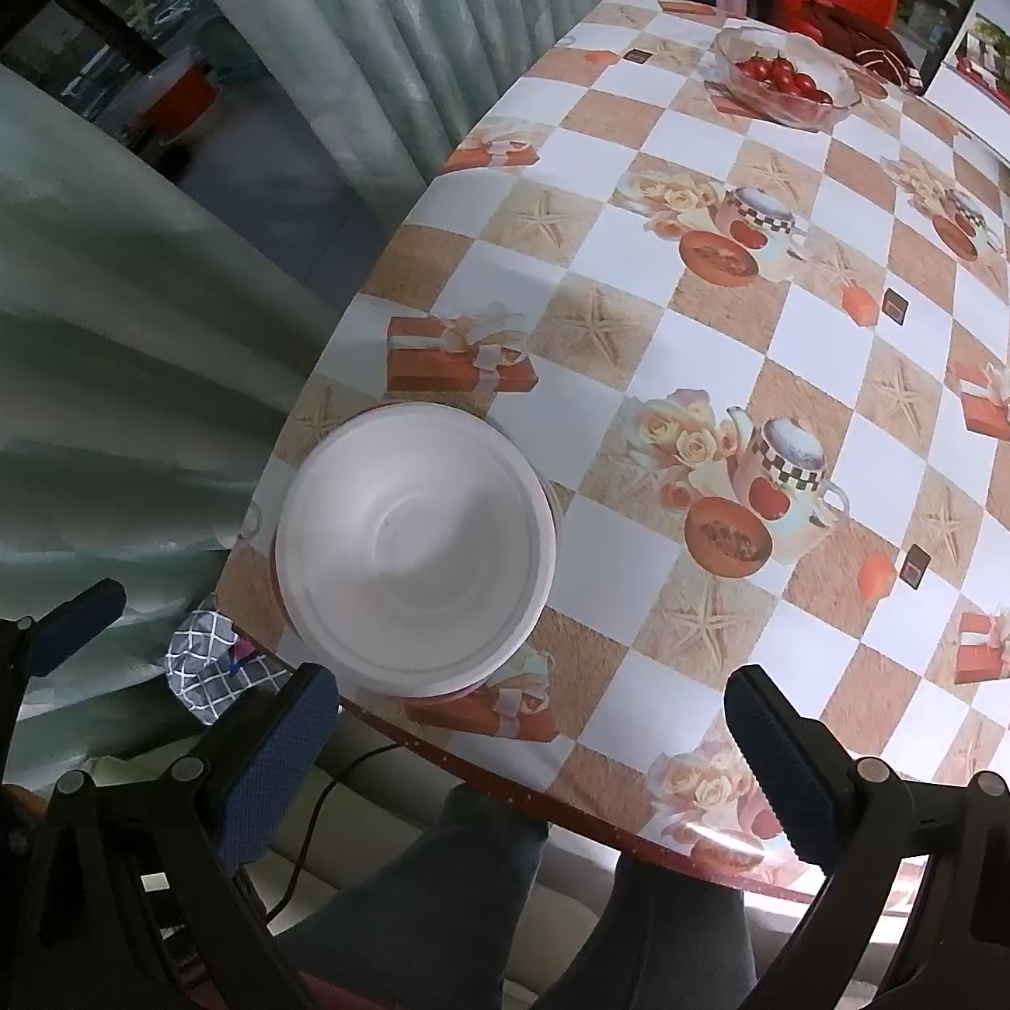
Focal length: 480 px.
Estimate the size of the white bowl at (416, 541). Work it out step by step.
Physical size ≈ 13.9 cm
Edges: (365, 687), (465, 413)
Apparent size = √((465 − 365)² + (687 − 413)²) = 292 px
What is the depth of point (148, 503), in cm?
46.0
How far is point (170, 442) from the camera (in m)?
0.45
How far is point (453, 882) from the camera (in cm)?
33.1
